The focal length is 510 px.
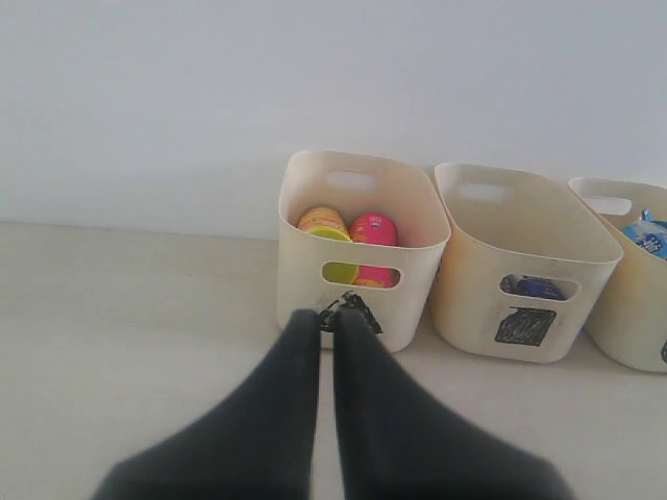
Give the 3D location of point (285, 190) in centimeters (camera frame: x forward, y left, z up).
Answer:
(56.8, 5.1, 4.1)

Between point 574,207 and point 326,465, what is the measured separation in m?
0.435

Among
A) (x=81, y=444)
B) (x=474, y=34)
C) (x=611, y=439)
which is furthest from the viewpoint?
(x=474, y=34)

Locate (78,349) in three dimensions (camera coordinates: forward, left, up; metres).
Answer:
(0.510, 0.249, -0.121)

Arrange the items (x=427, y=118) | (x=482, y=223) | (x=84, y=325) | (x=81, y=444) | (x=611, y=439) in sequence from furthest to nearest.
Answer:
(x=482, y=223) > (x=427, y=118) > (x=84, y=325) > (x=611, y=439) > (x=81, y=444)

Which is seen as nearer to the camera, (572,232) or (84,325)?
(84,325)

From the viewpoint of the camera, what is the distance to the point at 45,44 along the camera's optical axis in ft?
1.960

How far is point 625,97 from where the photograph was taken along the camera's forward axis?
0.672 metres

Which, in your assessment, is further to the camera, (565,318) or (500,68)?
(500,68)

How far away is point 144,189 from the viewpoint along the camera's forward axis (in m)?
0.692

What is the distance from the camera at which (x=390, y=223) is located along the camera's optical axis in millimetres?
689

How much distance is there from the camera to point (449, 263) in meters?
0.560

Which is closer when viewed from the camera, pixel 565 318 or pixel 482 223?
pixel 565 318

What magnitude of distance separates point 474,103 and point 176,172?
1.314 ft

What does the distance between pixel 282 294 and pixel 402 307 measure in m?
0.125

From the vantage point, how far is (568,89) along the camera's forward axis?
2.173 feet

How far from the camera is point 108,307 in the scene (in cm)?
57.0

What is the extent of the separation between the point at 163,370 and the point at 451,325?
31.0 cm

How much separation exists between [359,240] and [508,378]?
230 mm

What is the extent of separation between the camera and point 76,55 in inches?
23.82

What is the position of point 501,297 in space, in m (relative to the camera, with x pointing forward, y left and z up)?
(0.527, -0.174, -0.072)

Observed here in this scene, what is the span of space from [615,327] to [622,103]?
29.6 cm

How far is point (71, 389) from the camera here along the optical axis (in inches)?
18.38
